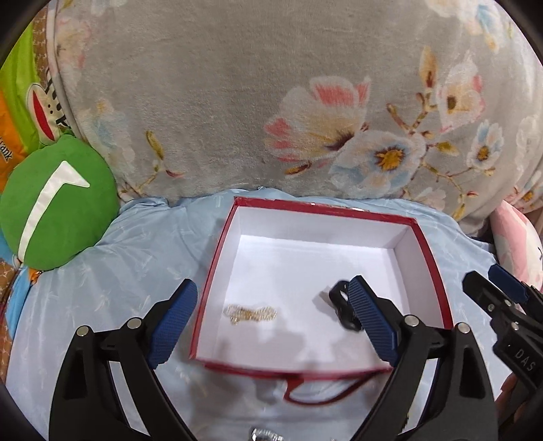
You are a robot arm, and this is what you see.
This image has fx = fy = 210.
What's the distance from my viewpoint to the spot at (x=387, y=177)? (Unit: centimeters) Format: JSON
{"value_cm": 41.2}
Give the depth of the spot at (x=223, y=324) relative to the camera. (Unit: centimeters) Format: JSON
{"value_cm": 26.6}
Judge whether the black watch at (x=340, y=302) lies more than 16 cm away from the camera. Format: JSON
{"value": true}
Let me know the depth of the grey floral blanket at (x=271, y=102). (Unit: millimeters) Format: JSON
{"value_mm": 296}
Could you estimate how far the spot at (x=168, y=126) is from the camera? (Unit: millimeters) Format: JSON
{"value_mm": 321}
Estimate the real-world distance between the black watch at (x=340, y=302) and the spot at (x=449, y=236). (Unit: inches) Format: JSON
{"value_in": 15.7}
